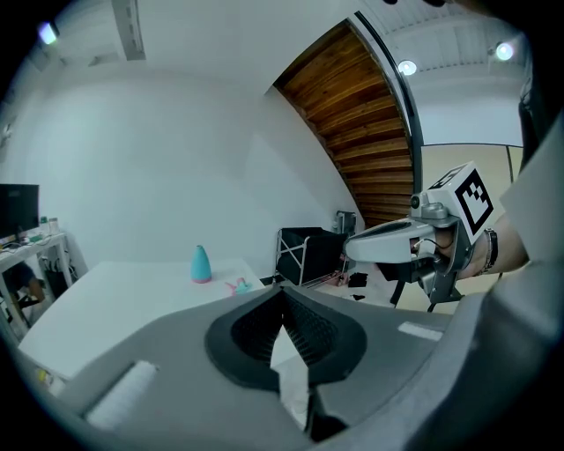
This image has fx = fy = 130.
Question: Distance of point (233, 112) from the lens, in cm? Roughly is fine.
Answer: 115 centimetres

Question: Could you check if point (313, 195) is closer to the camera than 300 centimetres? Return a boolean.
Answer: true

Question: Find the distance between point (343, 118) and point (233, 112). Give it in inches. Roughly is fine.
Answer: 53 inches

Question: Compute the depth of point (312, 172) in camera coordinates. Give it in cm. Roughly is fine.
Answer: 186 centimetres

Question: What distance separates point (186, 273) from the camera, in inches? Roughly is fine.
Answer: 19 inches

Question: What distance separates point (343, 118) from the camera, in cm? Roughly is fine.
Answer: 135 centimetres

